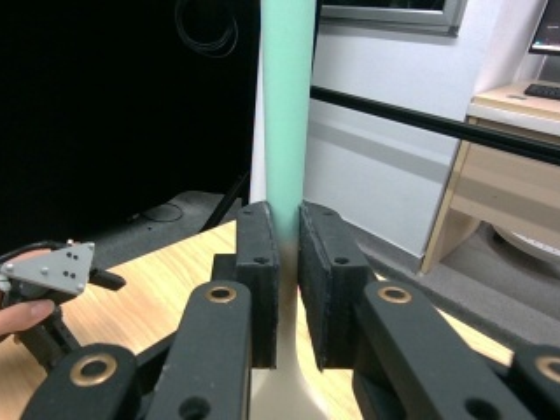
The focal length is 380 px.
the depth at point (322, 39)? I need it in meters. ~1.57 m
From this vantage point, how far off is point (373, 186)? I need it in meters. ~1.65 m
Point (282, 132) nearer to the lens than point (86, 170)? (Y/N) Y
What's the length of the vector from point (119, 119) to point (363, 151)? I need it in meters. ~1.00 m
